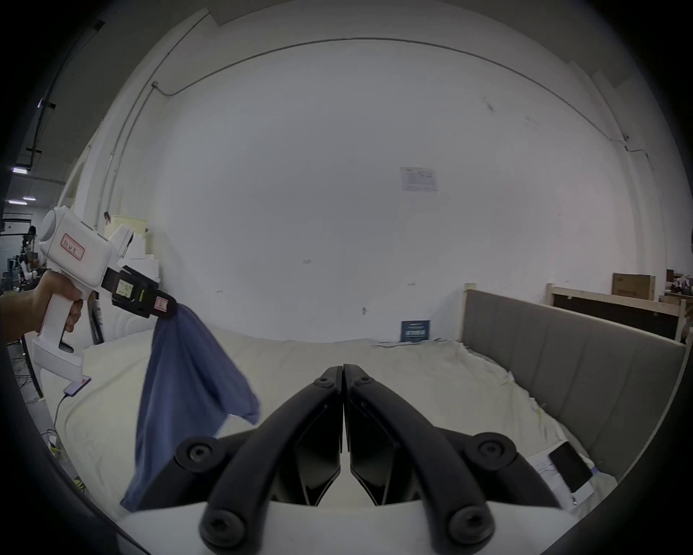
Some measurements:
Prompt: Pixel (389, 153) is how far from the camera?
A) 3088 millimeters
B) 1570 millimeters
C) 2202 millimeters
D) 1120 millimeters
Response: D

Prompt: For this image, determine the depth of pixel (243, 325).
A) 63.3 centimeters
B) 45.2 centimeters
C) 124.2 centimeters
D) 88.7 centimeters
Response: C

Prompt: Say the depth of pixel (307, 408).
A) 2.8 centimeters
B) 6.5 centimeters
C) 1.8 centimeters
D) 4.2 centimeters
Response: B

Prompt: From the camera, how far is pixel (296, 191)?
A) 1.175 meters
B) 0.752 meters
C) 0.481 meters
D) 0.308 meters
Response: A

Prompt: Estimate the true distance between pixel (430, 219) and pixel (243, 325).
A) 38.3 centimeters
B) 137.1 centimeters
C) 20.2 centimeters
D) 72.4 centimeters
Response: B

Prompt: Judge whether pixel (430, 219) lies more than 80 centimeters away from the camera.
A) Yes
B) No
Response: A

